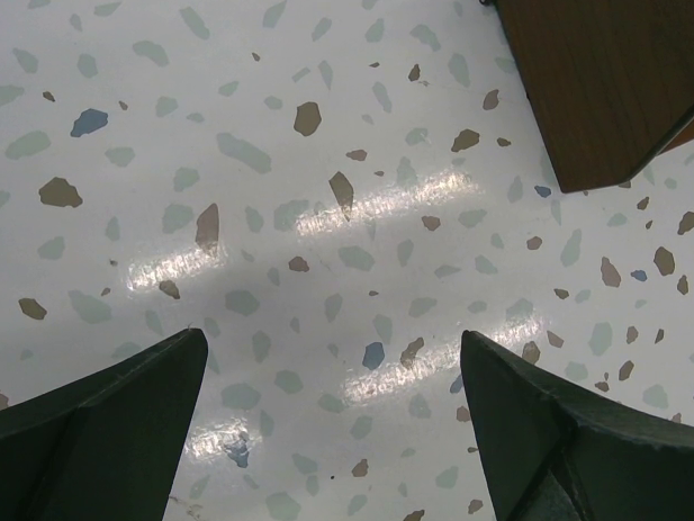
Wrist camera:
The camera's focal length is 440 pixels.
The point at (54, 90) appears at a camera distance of 220 millimeters.
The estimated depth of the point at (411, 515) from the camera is 247 millimeters.
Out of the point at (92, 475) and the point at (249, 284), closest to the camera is the point at (92, 475).
